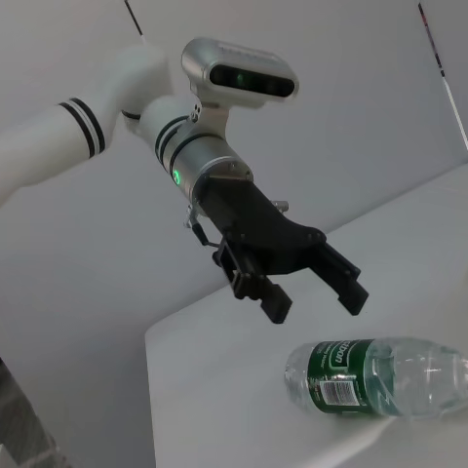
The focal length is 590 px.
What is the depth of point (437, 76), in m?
0.95
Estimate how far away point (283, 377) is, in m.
0.61
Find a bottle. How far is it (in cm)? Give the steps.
Pixel: (409, 377)
Endpoints: (398, 338), (398, 415)
Size in the image = 415 − 338 = 77 px
Real size ≈ 5.8 cm
Distance = focal length × real size / size in the image = 590 × 5.8 / 77 = 44.4 cm
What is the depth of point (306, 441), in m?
0.50
